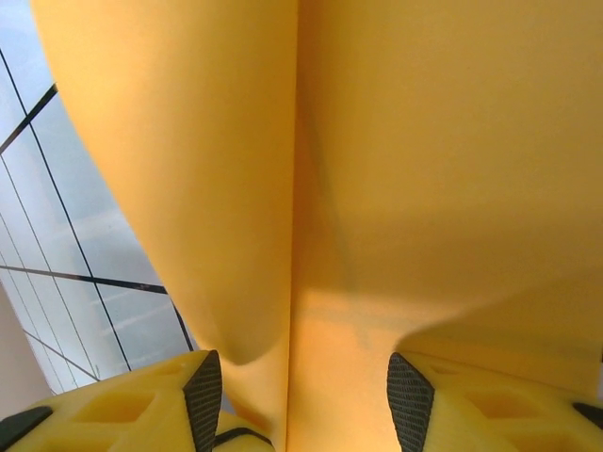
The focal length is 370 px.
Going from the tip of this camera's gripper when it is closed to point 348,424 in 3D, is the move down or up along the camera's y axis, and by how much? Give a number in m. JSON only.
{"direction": "down", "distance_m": 0.025}

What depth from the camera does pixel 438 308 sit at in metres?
0.079

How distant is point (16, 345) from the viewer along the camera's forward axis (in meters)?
0.546

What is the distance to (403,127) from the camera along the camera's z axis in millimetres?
71

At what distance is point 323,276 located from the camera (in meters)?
0.098

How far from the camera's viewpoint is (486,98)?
0.060 metres

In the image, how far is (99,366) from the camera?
301 millimetres

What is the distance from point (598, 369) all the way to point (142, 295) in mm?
179

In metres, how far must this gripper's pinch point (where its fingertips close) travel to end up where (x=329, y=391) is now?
0.026

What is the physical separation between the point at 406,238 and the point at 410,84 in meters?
0.030

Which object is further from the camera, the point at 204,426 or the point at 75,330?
the point at 75,330

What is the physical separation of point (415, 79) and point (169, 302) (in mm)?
142

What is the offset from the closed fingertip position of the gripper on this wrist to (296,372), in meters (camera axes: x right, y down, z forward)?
(-0.004, 0.012, 0.028)

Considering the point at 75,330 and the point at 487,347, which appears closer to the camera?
the point at 487,347

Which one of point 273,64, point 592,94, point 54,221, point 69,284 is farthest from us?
point 69,284

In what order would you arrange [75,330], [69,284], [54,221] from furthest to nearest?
[75,330], [69,284], [54,221]

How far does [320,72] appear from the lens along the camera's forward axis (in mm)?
78

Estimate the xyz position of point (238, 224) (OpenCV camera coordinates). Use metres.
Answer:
(-0.015, -0.001, 0.087)

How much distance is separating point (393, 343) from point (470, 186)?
43 mm

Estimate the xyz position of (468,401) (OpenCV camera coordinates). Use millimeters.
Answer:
(29, 30, 64)

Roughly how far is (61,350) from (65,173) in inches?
10.95

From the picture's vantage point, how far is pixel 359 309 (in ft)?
0.307

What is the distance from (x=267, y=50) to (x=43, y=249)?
297mm

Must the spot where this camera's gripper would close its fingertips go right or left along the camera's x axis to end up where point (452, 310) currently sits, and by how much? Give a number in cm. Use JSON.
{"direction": "right", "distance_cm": 2.9}

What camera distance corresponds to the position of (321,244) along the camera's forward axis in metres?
0.095

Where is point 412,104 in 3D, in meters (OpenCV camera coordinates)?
(0.020, -0.023, 0.068)
